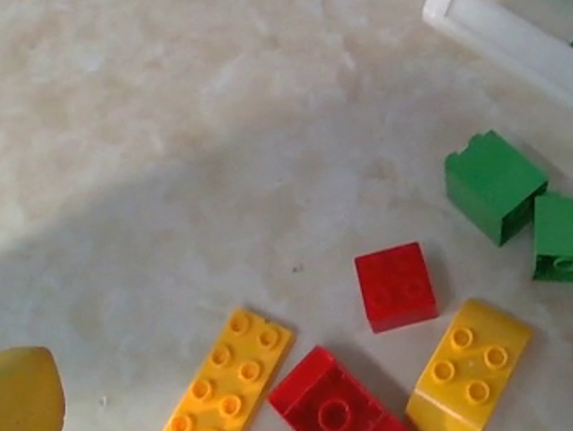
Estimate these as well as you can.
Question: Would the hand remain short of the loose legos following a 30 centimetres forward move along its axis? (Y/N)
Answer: N

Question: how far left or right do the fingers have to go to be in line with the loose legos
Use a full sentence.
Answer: The left-right offset of the loose legos with respect to the end effector is 0.9 centimetres right.

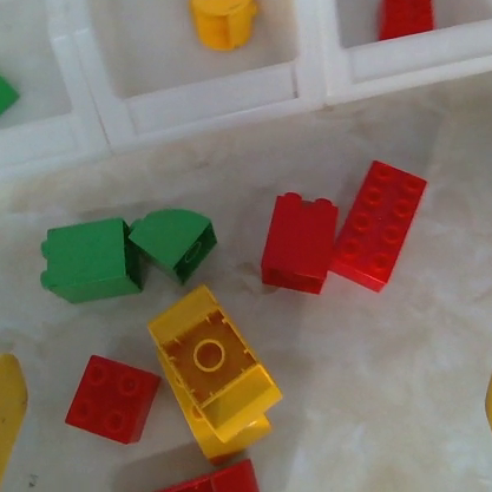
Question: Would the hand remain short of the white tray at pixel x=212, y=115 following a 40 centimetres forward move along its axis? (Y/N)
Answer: N

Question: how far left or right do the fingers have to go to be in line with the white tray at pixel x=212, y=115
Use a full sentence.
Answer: The left-right offset of the white tray at pixel x=212, y=115 with respect to the end effector is 2.3 centimetres left.

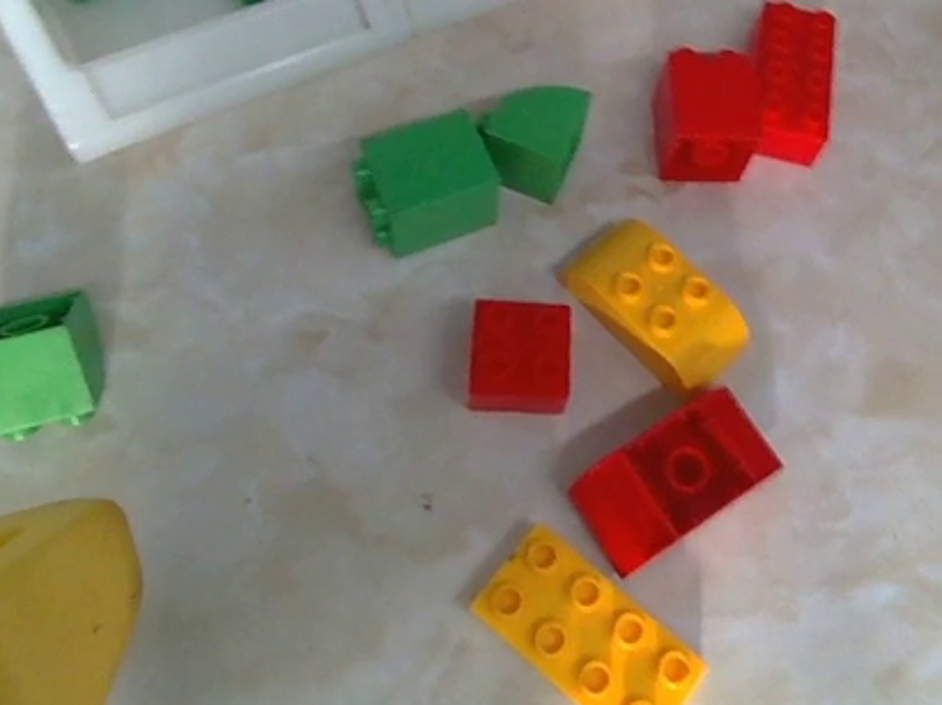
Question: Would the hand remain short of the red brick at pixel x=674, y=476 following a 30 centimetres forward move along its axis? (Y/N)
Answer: N

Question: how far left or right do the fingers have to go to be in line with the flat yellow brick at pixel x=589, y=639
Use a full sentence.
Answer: The left-right offset of the flat yellow brick at pixel x=589, y=639 with respect to the end effector is 0.2 centimetres right.

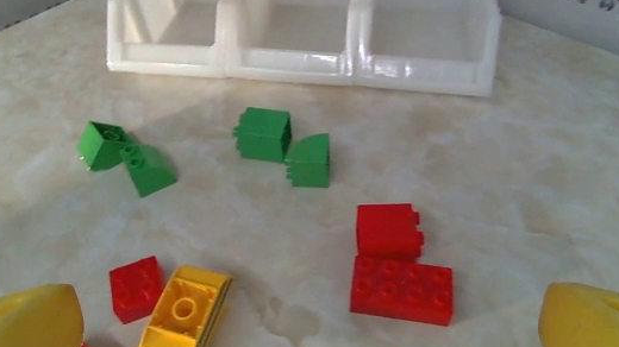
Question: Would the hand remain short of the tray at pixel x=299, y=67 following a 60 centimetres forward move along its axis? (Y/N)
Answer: N

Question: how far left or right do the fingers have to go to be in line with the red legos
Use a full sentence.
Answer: The left-right offset of the red legos with respect to the end effector is 5.8 centimetres right.

